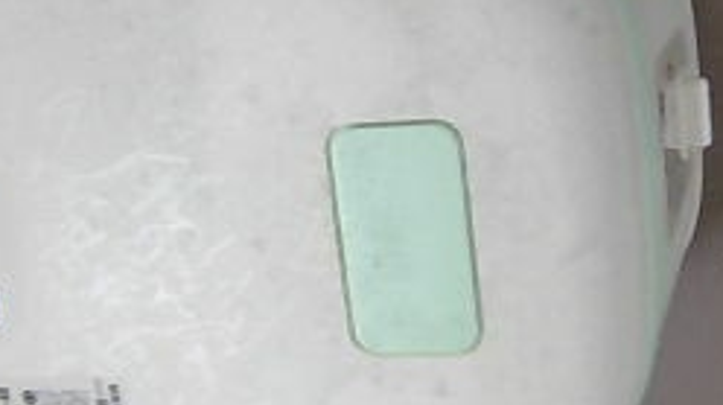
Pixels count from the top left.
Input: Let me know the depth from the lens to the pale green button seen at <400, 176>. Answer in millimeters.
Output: 248 millimeters
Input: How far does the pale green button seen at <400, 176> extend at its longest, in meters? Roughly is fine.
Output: 0.04 meters
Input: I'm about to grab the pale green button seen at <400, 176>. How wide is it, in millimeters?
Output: 25 millimeters
